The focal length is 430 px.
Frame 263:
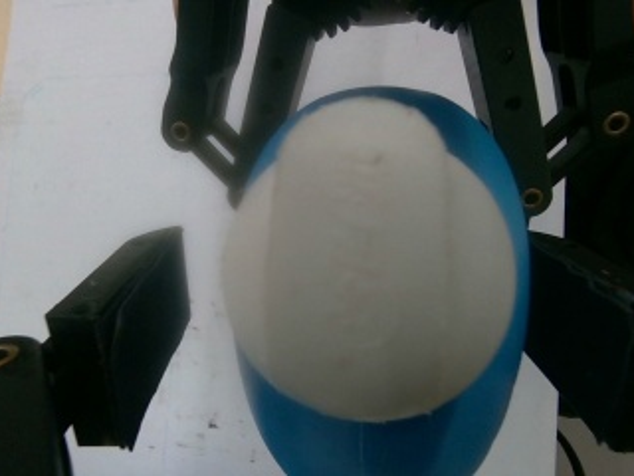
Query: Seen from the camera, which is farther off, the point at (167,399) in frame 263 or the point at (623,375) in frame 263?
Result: point at (167,399) in frame 263
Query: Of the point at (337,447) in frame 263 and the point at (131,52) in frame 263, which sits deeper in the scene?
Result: point at (131,52) in frame 263
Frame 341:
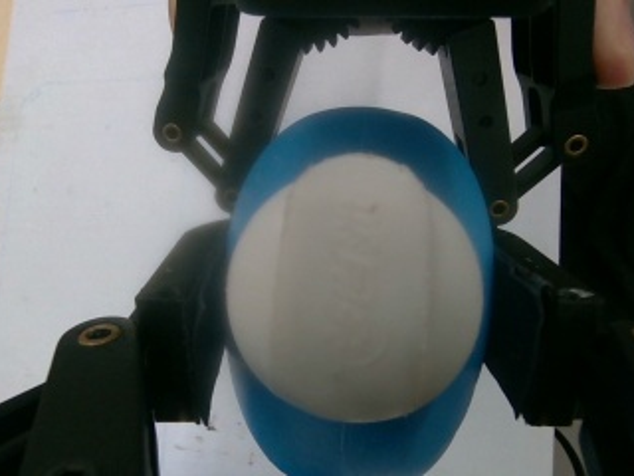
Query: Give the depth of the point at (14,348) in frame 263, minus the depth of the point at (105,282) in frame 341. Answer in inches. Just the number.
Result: -11.8
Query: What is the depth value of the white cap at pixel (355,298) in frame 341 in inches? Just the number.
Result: 2.6
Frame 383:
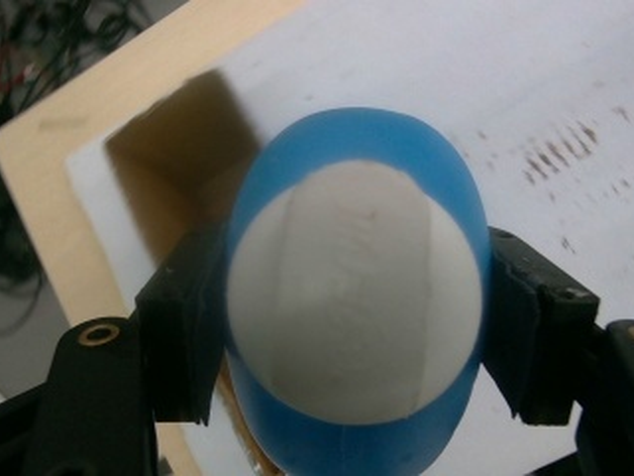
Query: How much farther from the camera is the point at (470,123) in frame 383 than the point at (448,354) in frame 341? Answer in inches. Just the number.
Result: 13.8
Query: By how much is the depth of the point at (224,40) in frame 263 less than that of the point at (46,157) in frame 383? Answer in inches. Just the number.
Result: 16.2
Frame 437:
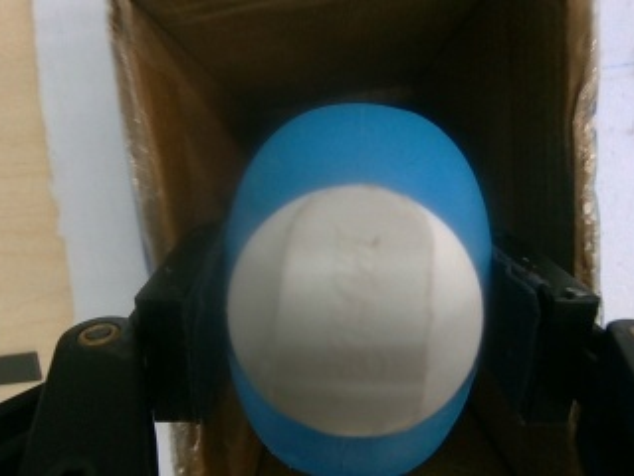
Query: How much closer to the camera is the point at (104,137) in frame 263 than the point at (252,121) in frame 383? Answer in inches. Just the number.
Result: 2.5
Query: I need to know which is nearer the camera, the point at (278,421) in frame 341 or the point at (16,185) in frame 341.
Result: point at (278,421) in frame 341
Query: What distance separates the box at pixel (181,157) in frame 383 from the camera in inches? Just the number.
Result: 14.4
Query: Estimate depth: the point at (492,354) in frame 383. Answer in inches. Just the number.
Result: 3.5
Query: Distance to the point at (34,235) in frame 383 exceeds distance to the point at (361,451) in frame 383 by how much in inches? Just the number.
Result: 16.5
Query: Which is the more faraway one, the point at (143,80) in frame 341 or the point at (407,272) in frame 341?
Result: point at (143,80) in frame 341
